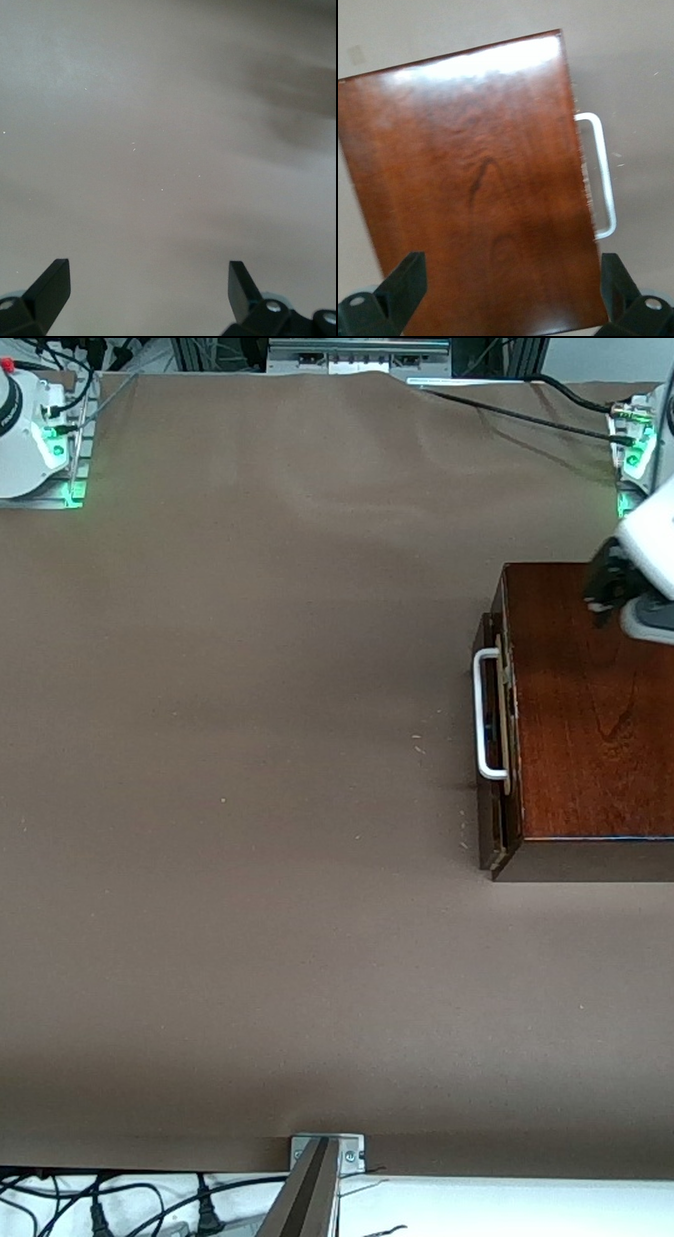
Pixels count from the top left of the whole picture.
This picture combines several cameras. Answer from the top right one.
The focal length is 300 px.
**What's the camera's distance to the surface at [522, 200] (cm)?**
~33.6 cm.

**Estimate the distance from the camera to the box near [466, 178]. Measure in cm.**
~33.4 cm.

**What's farther from the viewpoint: the surface at [552, 224] or the surface at [525, 13]?**
The surface at [525, 13].

